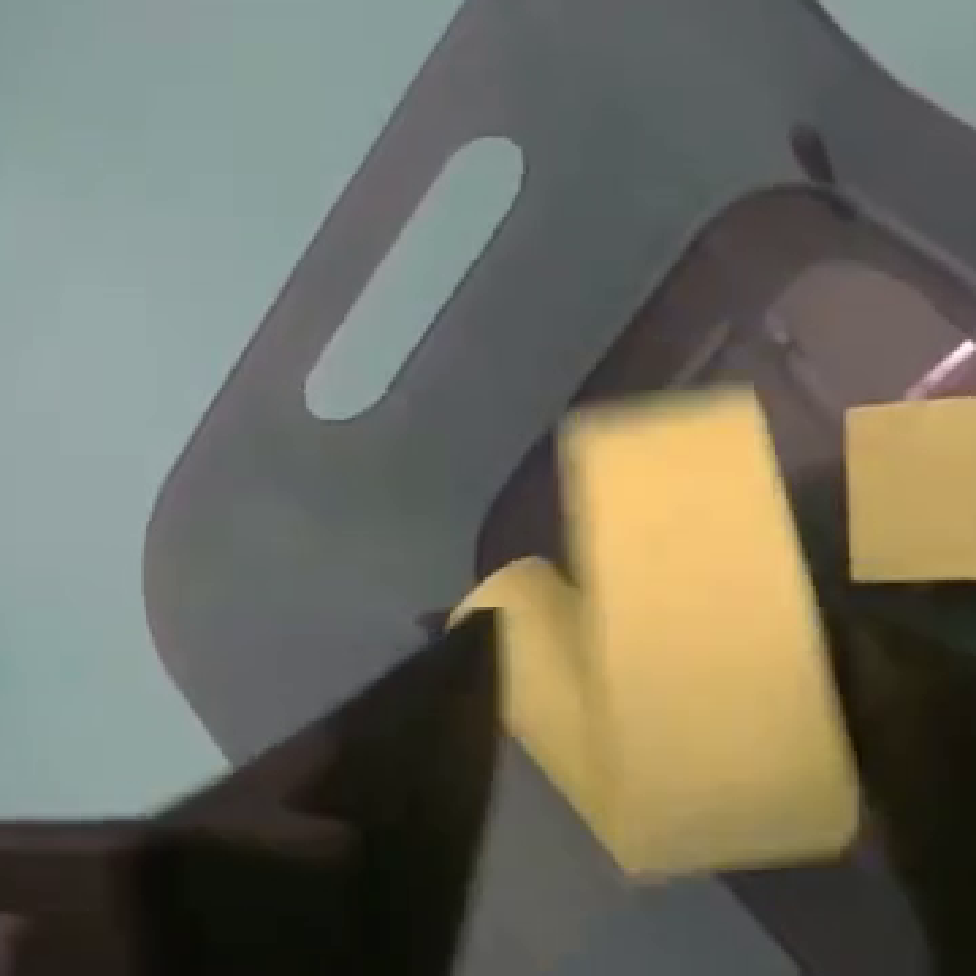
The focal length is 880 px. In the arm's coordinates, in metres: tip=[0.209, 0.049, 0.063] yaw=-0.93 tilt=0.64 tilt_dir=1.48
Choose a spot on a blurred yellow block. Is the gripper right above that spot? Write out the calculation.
Blurred yellow block: pixel (703, 638)
Going straight down, the gripper lands at: (668, 641)
Gap right in the picture ≈ 0.006 m
Gap up in the picture ≈ 0.001 m
Picture right, in the arm's axes = (cos(yaw), sin(yaw)) = (cos(-0.93), sin(-0.93)) = (0.598, -0.802)
Picture up, in the arm's axes = (-sin(yaw), cos(yaw)) = (0.802, 0.598)
Move = gap right × picture right + gap up × picture up = 0.006 × (0.598, -0.802) + 0.001 × (0.802, 0.598) = (0.004, -0.004) m
Goal = tip + move = (0.209, 0.049) + (0.004, -0.004) = (0.213, 0.045) m
Length of the move = √(0.004² + (-0.004)²) = 0.006 m
Lined up (within 0.02 m)? 0.006 < 0.02, so yes
